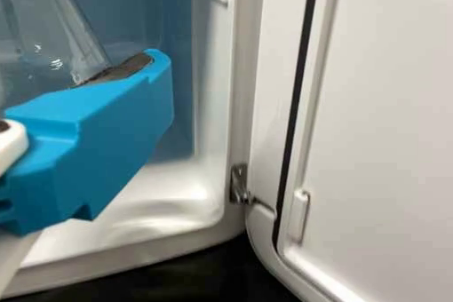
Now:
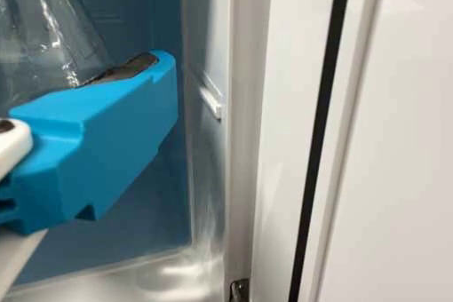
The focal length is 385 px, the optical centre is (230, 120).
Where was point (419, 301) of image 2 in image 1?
[390, 134]
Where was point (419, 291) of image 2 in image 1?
[390, 125]
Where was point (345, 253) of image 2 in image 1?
[330, 109]
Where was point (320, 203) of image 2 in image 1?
[310, 63]
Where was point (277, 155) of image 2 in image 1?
[276, 29]
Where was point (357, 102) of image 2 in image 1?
out of view
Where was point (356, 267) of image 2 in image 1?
[339, 119]
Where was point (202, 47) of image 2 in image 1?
out of view
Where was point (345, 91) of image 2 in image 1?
out of view
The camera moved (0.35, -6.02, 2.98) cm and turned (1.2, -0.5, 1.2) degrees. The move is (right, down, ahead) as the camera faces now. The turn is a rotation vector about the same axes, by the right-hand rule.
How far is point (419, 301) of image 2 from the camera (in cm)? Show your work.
In image 1: (390, 134)
Lens distortion: small
Corrected for the turn = (390, 134) rotated by (-1.2, 0.5, -1.2) degrees = (394, 139)
Parallax in y = 139 − 301 = -162 px
Pixels from centre = 139 − 120 = 19 px
Depth = (focal length × move down − pixels from centre × move ahead) / parallax = (385 × (-6.02) − 19 × 2.98) / (-162) = (-2317.7 − 56.62) / (-162) = -2374.32 / (-162) = 14.7 cm
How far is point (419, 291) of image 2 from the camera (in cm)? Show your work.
In image 1: (390, 125)
Lens distortion: small
Corrected for the turn = (390, 125) rotated by (-1.2, 0.5, -1.2) degrees = (394, 130)
Parallax in y = 130 − 291 = -161 px
Pixels from centre = 130 − 120 = 10 px
Depth = (focal length × move down − pixels from centre × move ahead) / parallax = (385 × (-6.02) − 10 × 2.98) / (-161) = (-2317.7 − 29.8) / (-161) = -2347.5 / (-161) = 14.6 cm
